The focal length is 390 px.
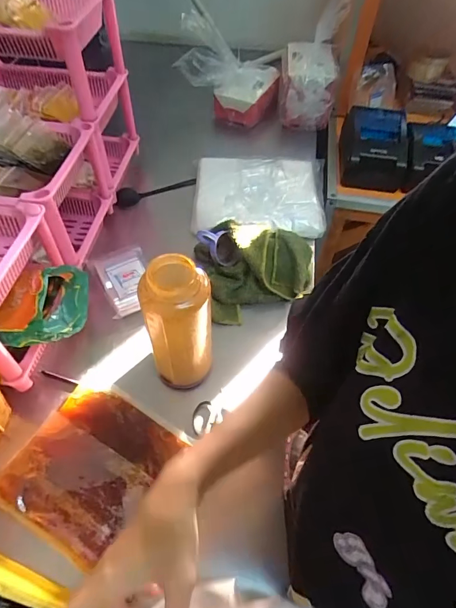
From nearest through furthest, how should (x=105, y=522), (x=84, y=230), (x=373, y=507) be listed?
(x=373, y=507), (x=105, y=522), (x=84, y=230)

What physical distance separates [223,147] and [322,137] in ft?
0.837

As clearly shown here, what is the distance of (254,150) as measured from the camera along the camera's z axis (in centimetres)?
100.7

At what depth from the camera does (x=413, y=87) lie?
40.76 inches

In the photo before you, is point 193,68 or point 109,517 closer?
point 109,517

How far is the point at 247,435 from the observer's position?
0.353m

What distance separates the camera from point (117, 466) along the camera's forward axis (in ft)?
1.620

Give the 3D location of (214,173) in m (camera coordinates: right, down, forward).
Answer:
(-0.028, -0.268, 0.813)

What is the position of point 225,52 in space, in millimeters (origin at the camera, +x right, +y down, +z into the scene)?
(-5, -583, 914)

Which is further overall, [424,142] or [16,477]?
[424,142]

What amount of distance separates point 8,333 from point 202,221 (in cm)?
39.3

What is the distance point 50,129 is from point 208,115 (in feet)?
1.582

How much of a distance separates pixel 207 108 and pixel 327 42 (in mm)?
323

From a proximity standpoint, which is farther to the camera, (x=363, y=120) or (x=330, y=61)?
(x=330, y=61)

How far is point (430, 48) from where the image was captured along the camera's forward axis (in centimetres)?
102.0

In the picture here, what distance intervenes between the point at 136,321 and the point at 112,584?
15.75 inches

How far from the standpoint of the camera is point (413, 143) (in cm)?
85.7

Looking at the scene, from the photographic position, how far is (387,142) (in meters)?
0.848

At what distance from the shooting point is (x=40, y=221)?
20.56 inches

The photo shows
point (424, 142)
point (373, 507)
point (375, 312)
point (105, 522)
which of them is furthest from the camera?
point (424, 142)

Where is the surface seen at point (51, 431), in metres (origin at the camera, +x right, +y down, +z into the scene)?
(-0.233, 0.169, 0.522)

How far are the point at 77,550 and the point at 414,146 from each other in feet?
3.081

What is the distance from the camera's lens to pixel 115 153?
0.905 meters
